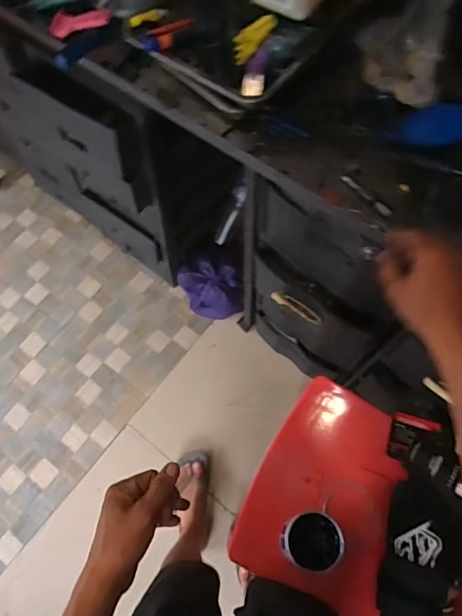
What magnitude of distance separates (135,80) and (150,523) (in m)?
0.73

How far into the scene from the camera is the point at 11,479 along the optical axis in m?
1.35

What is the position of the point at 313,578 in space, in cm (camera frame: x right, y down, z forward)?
(16.0, 52.3, 85.8)

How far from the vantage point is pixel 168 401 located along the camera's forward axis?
4.654 ft

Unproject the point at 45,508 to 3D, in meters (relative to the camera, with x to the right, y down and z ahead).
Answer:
(-0.555, 0.599, 1.329)

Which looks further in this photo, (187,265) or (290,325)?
(187,265)

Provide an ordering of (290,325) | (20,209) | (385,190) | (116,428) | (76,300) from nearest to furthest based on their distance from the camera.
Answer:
(385,190) < (290,325) < (116,428) < (76,300) < (20,209)

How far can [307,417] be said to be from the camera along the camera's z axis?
0.96 meters

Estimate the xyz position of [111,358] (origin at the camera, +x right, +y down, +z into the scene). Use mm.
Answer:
(-396, 167, 1472)

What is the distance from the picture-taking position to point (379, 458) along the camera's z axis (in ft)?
3.01

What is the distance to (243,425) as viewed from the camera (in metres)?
1.41

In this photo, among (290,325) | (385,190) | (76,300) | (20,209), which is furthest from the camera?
(20,209)

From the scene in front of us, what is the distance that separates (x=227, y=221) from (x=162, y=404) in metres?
0.63

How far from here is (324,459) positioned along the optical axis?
36.69 inches

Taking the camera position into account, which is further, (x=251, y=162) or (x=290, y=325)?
(x=290, y=325)

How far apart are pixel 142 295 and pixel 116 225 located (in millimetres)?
268

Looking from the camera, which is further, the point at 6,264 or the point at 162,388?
the point at 6,264

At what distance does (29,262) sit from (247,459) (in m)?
1.04

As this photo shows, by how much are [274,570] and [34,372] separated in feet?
3.30

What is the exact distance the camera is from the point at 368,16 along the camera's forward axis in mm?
749

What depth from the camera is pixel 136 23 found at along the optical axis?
70.8cm

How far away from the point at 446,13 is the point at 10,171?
1723mm

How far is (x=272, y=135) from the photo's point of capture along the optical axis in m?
0.72
